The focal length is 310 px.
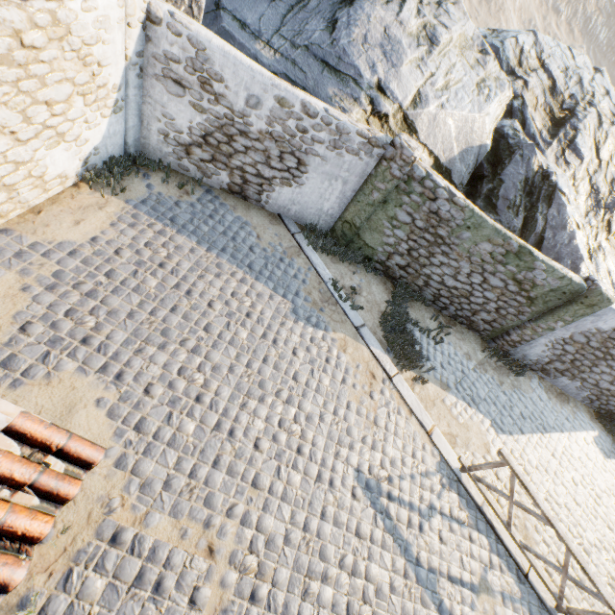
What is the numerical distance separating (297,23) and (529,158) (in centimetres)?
772

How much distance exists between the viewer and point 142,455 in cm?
446

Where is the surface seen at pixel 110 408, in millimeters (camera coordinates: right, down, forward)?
(-2931, 1512, 4586)

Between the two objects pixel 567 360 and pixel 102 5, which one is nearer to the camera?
pixel 102 5

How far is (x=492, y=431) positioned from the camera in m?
7.99

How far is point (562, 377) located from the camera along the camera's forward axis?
402 inches

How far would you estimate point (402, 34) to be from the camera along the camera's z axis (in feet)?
25.7

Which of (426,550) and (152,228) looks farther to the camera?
(152,228)

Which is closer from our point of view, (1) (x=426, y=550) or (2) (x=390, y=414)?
(1) (x=426, y=550)

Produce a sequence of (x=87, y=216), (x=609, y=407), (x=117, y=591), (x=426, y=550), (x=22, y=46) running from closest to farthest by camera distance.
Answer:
(x=117, y=591) → (x=22, y=46) → (x=426, y=550) → (x=87, y=216) → (x=609, y=407)

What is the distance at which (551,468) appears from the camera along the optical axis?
27.1ft

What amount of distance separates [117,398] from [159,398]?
1.93ft

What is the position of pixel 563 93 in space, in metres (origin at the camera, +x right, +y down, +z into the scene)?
(10.98, -9.16, 13.18)

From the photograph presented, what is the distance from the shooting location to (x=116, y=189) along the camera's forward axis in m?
6.70

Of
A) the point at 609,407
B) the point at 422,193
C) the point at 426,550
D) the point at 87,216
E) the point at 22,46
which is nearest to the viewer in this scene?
the point at 22,46

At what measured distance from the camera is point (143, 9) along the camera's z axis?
5391 millimetres

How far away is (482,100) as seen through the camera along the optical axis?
8.99 m

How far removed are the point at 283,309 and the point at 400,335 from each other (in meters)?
3.25

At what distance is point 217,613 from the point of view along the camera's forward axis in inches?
156

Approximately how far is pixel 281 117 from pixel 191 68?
192cm

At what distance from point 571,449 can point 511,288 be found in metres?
5.22

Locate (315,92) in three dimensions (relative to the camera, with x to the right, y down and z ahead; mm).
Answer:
(190, -4998, 7156)

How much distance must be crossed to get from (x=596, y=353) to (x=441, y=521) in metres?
7.33
